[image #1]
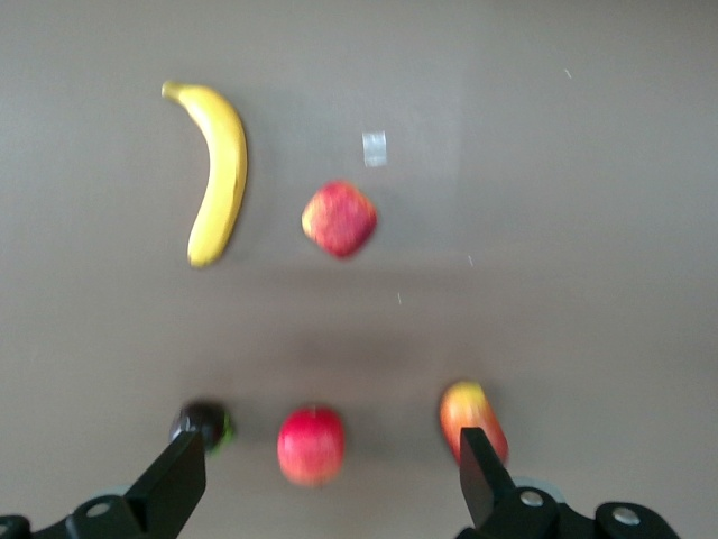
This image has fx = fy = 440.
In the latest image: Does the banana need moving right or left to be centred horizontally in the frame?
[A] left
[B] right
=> [B]
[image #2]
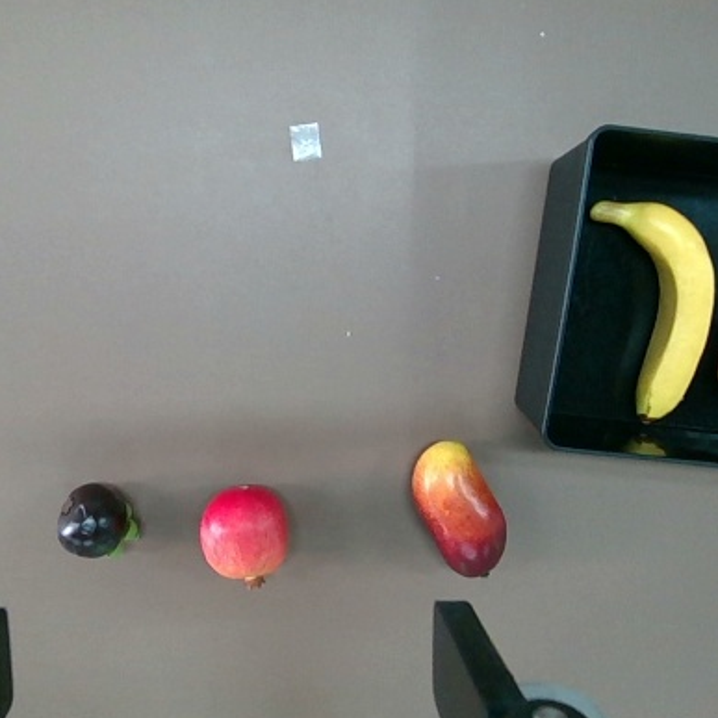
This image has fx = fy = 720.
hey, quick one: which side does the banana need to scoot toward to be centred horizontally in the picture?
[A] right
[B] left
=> [B]
